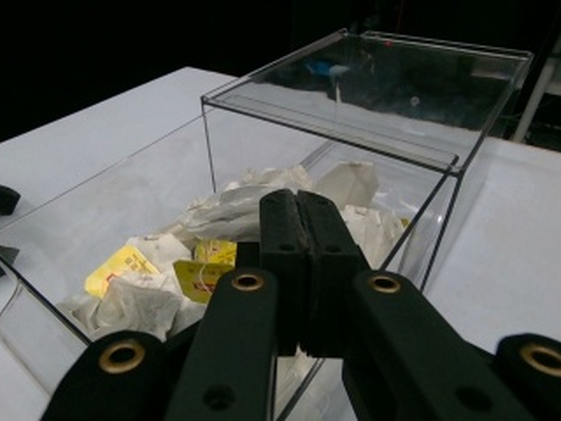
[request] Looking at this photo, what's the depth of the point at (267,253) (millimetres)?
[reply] 80 millimetres
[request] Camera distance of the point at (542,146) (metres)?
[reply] 1.706 metres
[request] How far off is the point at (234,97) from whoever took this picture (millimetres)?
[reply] 240 millimetres
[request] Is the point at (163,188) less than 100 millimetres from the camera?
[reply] No
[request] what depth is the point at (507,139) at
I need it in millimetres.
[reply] 1717 millimetres
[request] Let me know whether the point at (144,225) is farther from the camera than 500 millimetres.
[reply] No
